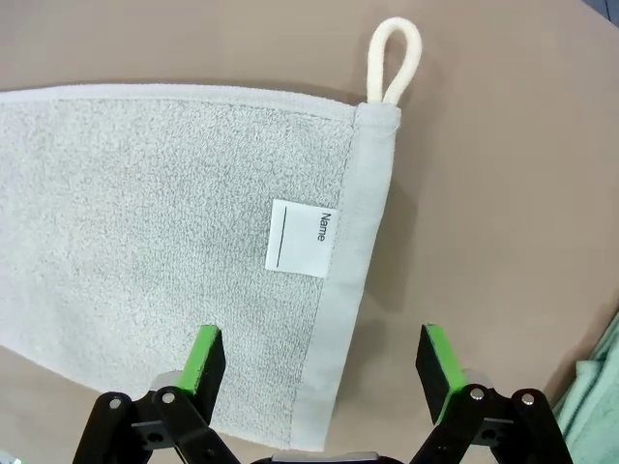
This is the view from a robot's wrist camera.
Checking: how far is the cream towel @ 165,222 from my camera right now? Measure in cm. 15.3 cm.
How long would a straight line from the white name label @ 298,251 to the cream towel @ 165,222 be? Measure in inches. 2.5 in.
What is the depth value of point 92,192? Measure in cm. 15.0 cm.
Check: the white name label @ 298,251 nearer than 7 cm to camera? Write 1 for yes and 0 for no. 0
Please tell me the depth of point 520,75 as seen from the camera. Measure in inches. 4.8 in.
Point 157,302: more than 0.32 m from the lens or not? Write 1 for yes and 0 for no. 0
